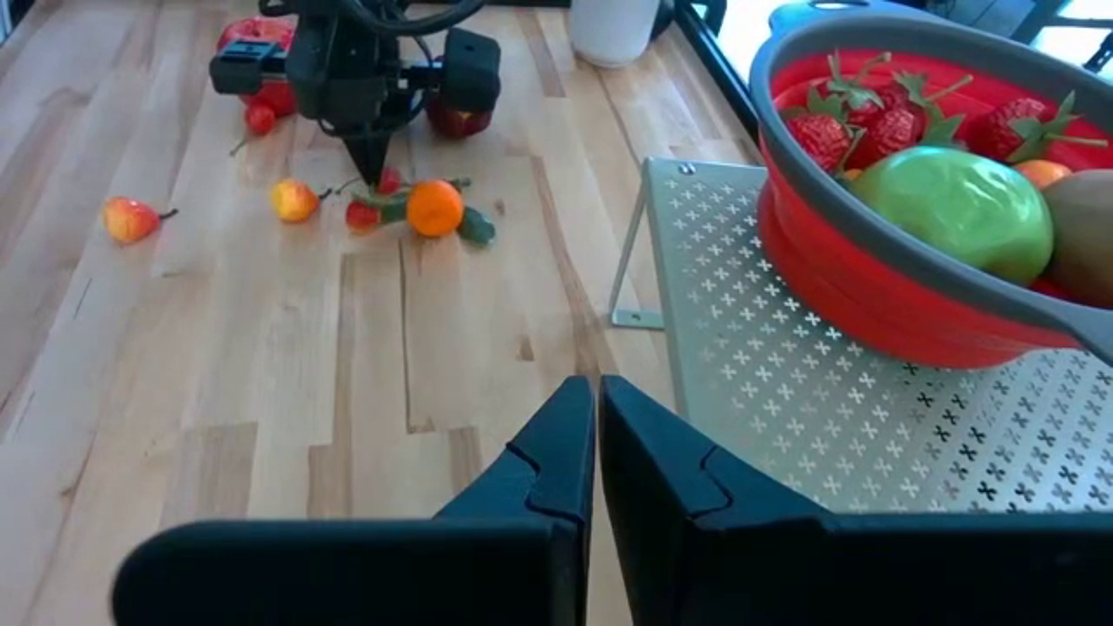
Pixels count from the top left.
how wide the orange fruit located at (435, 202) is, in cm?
4.3
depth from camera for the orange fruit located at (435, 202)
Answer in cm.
42.5
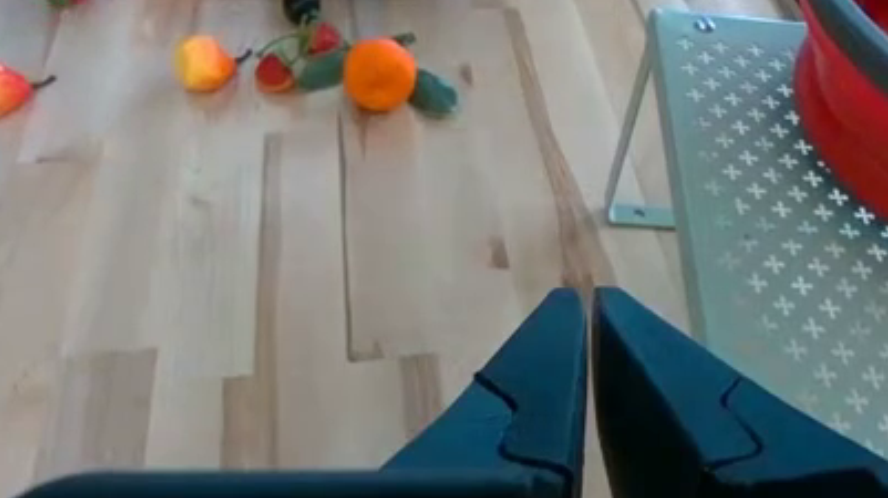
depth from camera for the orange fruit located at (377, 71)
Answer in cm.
42.5
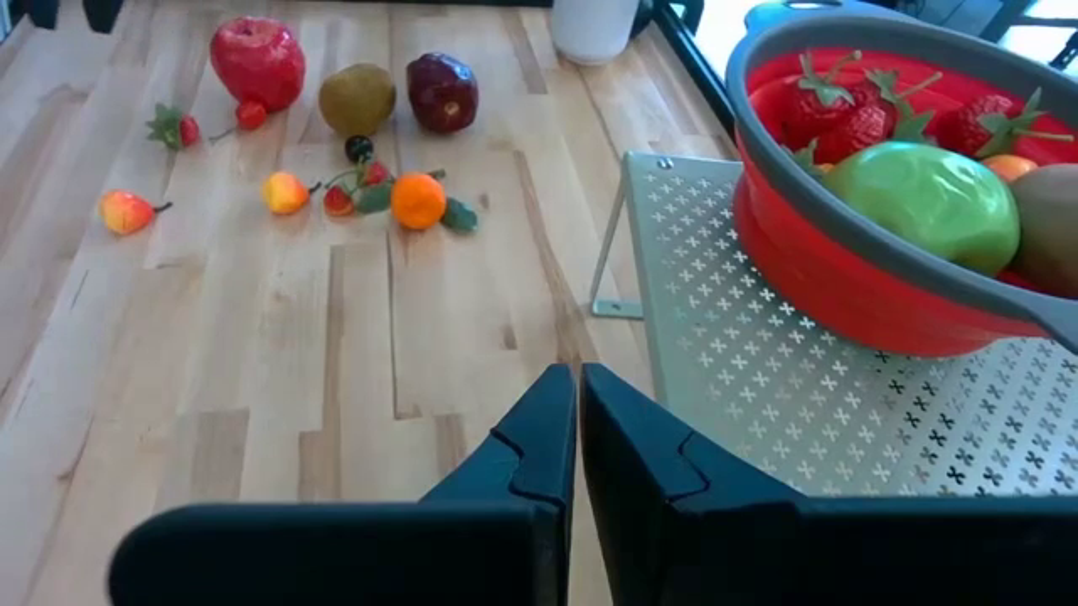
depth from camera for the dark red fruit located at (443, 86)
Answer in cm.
48.6
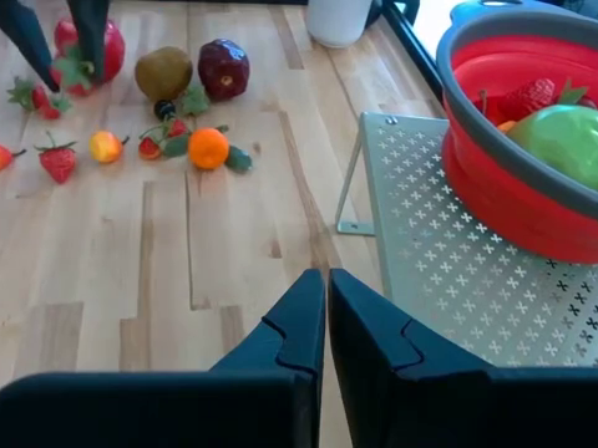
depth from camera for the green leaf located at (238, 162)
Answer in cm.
44.9
